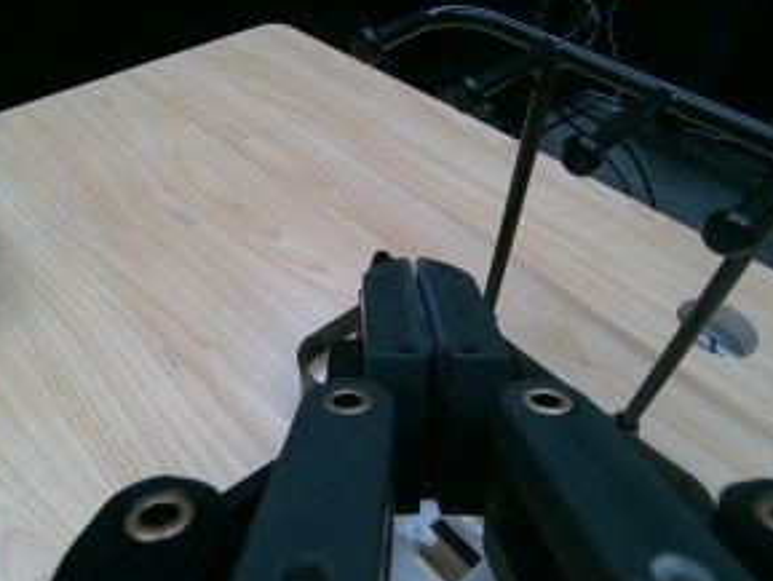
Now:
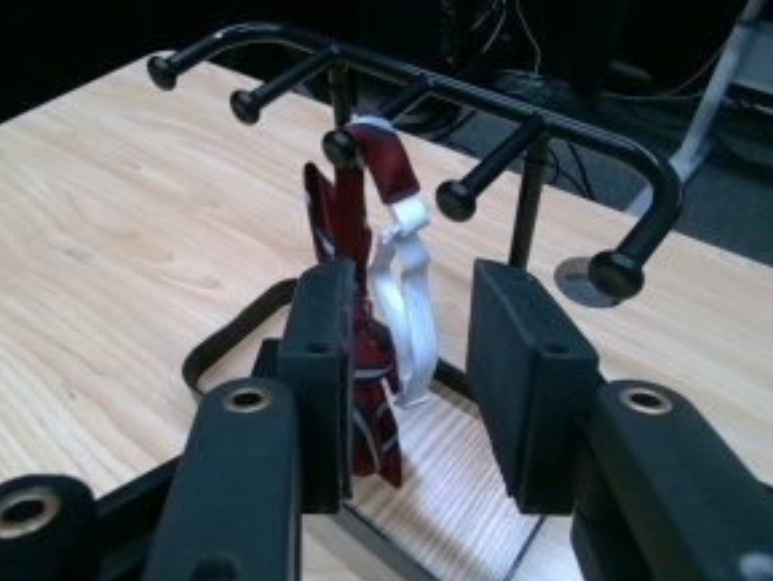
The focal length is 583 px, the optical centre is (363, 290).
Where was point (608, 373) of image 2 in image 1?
[735, 428]
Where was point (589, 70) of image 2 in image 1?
hidden
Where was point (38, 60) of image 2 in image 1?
[135, 16]
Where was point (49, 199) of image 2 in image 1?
[156, 157]
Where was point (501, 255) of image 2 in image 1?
[620, 284]
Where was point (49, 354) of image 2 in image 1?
[151, 316]
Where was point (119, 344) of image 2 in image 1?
[222, 316]
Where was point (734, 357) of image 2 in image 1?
out of view
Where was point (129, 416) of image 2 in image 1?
[231, 393]
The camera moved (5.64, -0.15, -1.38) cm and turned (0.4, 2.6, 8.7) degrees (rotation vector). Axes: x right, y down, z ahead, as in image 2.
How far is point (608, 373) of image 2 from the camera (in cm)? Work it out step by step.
Match in image 1: (735, 428)
Lens distortion: small
With the camera's turn undone = (735, 428) rotated by (-0.4, -2.6, -8.7) degrees = (716, 374)
Parallax in x = 716 - 608 = 108 px
Pixels from centre = 716 - 363 = 353 px
Depth = (focal length * move right - pixels from centre * move ahead) / parallax = (583 * 5.64 - 353 * (-1.38)) / 108 = (3288.12 - (-487.14)) / 108 = 3775.26 / 108 = 35.0 cm
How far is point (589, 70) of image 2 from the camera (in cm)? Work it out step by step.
Match in image 1: hidden, so can't triangulate
Depth by eye ≈ 149.5 cm
